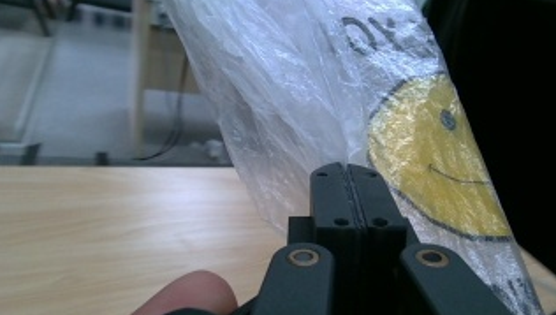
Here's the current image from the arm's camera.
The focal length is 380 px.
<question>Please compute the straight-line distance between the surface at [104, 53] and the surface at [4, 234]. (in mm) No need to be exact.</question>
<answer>2760</answer>
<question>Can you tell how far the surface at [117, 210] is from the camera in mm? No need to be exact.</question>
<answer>442</answer>
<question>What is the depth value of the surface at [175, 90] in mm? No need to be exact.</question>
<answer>1647</answer>
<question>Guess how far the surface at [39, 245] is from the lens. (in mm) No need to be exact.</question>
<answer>374</answer>
